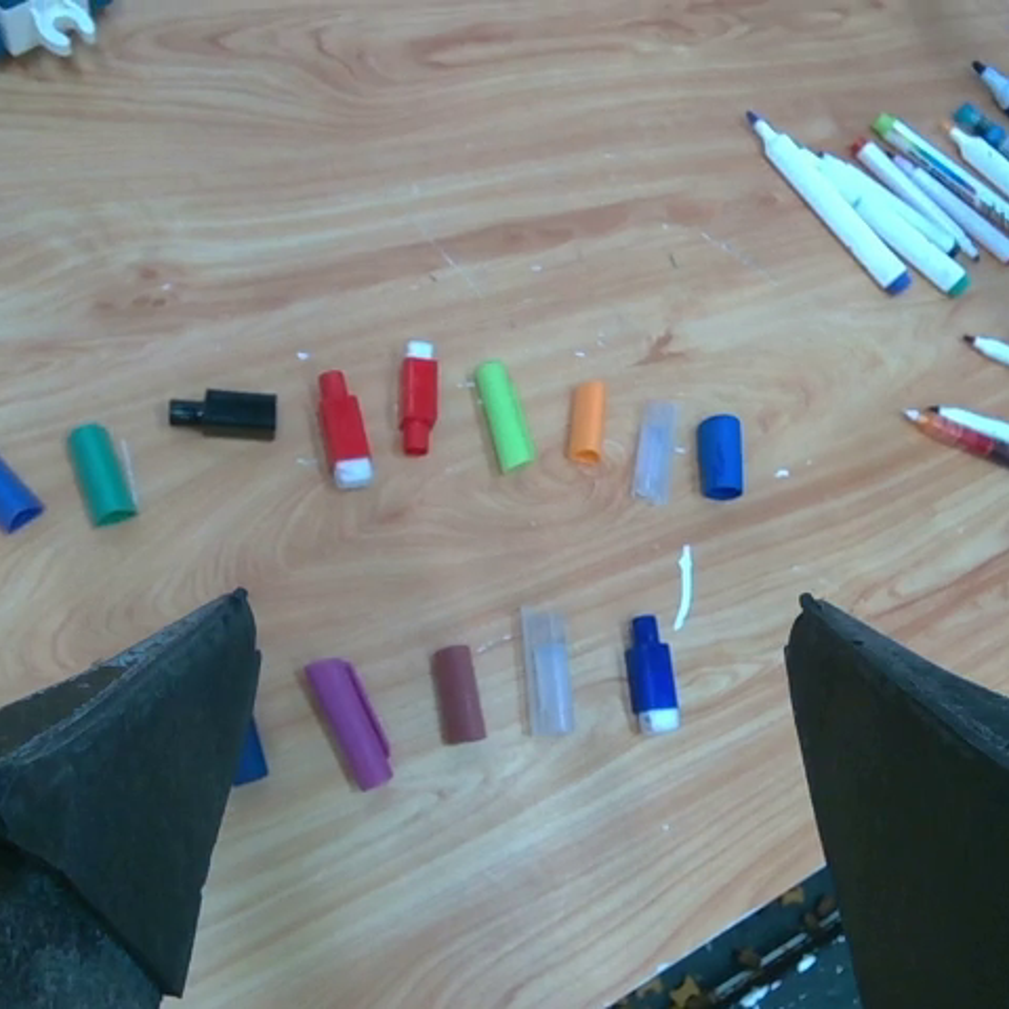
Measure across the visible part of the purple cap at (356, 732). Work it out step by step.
True size: about 4.0 cm
Opposite edges: (325, 661), (379, 782)
Apparent size = sqrt((379 - 325)^2 + (782 - 661)^2) = 133 px
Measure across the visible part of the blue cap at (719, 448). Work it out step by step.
True size: about 3.4 cm
Opposite edges: (719, 415), (719, 499)
Apparent size = 499 - 415 = 84 px
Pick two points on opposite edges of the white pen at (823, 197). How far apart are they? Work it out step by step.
True size: about 11.2 cm
Opposite edges: (749, 112), (904, 289)
Apparent size = sqrt((904 - 749)^2 + (289 - 112)^2) = 235 px
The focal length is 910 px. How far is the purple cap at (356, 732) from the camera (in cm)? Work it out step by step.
Distance = focal length * true size / apparent size = 910 * 4.0 / 133 = 27.4 cm
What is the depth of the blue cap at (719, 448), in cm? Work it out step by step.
Distance = focal length * true size / apparent size = 910 * 3.4 / 84 = 36.8 cm
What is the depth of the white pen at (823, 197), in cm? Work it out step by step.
Distance = focal length * true size / apparent size = 910 * 11.2 / 235 = 43.4 cm
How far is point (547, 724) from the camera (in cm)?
29.8
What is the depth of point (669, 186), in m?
0.405
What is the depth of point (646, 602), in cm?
33.2
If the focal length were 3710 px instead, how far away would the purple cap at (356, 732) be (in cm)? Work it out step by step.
Distance = focal length * true size / apparent size = 3710 * 4.0 / 133 = 111.6 cm
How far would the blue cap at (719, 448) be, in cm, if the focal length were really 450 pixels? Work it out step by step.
Distance = focal length * true size / apparent size = 450 * 3.4 / 84 = 18.2 cm
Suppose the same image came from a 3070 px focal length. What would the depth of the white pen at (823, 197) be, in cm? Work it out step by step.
Distance = focal length * true size / apparent size = 3070 * 11.2 / 235 = 146.3 cm
